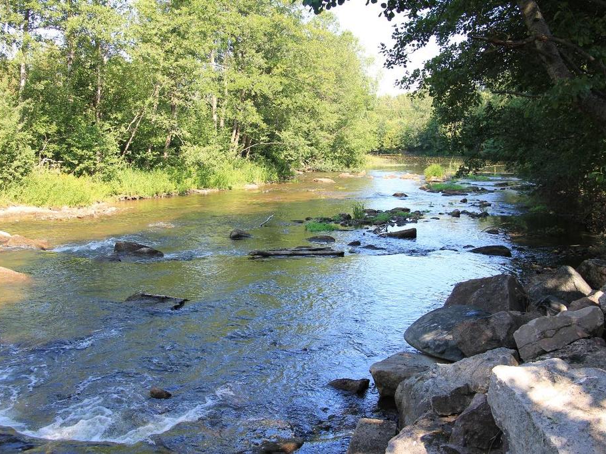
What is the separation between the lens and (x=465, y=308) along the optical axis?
8.61 meters

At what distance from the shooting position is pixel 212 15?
33.3m

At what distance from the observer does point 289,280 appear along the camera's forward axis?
13105 millimetres

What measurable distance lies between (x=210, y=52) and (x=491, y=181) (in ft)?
79.1

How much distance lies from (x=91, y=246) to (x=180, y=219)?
6.12m

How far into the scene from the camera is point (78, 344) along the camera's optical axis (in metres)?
8.66

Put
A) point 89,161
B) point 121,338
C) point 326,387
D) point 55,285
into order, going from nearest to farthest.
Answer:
point 326,387 < point 121,338 < point 55,285 < point 89,161

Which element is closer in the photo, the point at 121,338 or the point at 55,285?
the point at 121,338

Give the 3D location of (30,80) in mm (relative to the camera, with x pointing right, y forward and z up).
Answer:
(-13887, 26747, 7451)

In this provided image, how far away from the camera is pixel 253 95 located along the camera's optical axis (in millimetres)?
38835

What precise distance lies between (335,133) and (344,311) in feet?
122

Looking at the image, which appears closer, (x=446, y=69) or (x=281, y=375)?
(x=281, y=375)

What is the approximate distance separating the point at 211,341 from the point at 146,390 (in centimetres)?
196

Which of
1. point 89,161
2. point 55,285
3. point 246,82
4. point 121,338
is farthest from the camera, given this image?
point 246,82

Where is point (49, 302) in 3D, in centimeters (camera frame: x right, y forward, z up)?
(-527, 1094, -158)

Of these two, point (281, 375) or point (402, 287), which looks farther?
point (402, 287)

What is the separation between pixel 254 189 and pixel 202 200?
6.55 meters

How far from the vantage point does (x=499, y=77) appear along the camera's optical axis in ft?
43.4

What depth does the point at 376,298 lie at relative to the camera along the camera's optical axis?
11.8 m

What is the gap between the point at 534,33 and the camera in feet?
26.0

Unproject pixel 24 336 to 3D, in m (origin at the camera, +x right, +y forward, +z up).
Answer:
(-4.78, 9.01, -1.87)

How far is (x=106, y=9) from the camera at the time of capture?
25794 millimetres

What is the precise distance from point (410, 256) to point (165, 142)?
21509mm
